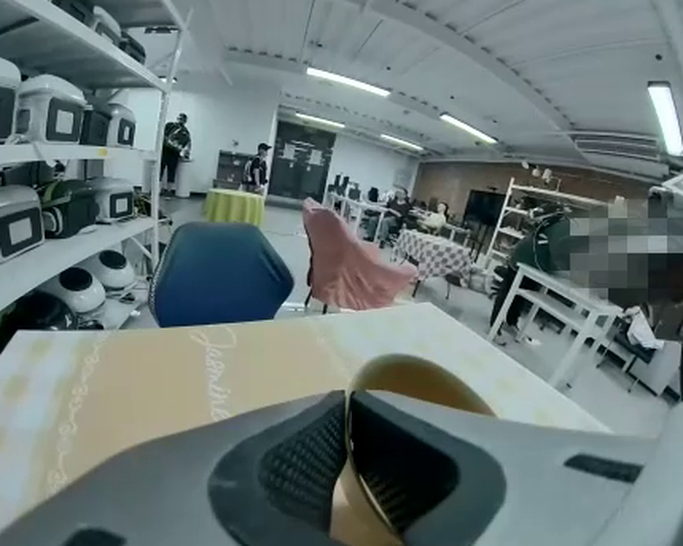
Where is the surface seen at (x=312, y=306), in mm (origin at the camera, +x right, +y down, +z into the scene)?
(-251, 293, 2082)

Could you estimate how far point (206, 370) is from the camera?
0.257 meters

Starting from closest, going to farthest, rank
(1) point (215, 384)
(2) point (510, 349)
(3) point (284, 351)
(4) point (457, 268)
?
1. (1) point (215, 384)
2. (3) point (284, 351)
3. (2) point (510, 349)
4. (4) point (457, 268)

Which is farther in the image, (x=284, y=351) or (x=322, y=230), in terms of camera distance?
(x=322, y=230)

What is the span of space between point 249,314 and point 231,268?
16.4cm

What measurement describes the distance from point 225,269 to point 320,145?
16.227ft

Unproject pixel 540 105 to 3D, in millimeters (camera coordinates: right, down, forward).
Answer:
(2591, -2201, 2224)

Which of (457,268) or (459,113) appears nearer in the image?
(457,268)

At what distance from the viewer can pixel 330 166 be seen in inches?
195.78

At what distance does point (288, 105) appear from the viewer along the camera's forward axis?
441.7cm

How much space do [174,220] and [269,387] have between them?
3.731 meters

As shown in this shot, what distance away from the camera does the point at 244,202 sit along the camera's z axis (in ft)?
7.811

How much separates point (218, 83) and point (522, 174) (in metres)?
6.047

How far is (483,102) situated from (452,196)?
2.355 meters

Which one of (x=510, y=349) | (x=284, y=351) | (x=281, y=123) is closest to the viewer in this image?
(x=284, y=351)

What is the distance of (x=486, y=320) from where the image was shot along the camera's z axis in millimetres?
2558

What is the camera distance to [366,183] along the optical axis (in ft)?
16.739

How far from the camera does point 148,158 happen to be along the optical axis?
112.1 centimetres

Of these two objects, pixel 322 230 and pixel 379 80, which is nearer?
pixel 322 230

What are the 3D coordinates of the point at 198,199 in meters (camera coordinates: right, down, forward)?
(-2.915, -1.497, 4.393)

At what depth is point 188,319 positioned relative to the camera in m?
0.598

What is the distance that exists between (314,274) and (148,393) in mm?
1398

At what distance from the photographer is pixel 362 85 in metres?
2.870
